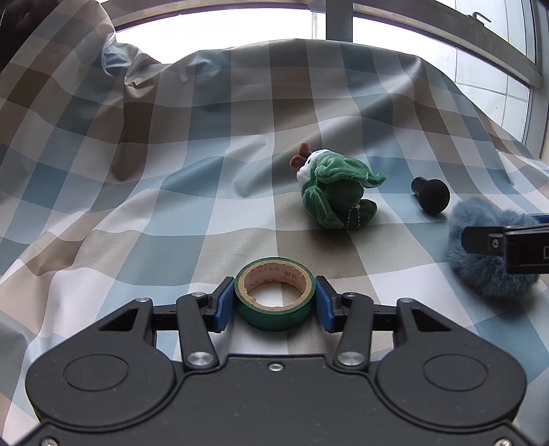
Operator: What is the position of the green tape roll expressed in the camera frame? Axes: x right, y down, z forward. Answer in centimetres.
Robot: (-0.6, 2.9, 15.7)
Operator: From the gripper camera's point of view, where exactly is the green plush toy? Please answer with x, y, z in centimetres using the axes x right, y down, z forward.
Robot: (4.5, -3.4, 20.4)
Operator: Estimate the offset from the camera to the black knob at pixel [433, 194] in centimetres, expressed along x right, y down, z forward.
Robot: (16.4, -3.1, 23.0)
